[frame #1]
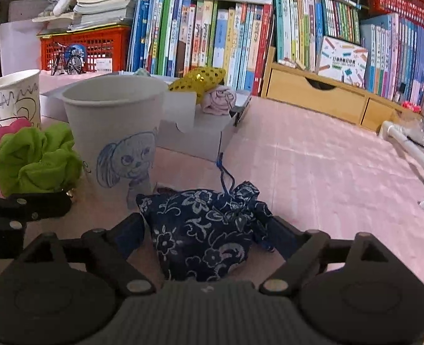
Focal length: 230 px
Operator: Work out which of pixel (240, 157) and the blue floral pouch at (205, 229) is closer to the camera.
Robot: the blue floral pouch at (205, 229)
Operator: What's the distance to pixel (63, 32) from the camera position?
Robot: 19.8 inches
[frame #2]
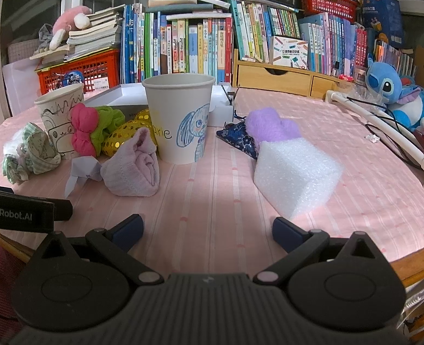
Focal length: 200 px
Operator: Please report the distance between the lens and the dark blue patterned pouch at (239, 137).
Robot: 9.6 inches
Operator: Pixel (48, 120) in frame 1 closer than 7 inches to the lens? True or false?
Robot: false
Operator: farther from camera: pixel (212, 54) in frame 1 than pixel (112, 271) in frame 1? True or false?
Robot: true
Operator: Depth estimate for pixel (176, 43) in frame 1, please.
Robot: 20.9 inches
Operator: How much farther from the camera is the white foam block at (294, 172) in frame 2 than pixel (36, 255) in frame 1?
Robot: 2.9 inches
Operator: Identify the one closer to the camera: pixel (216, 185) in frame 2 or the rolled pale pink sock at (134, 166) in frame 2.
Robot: the rolled pale pink sock at (134, 166) in frame 2
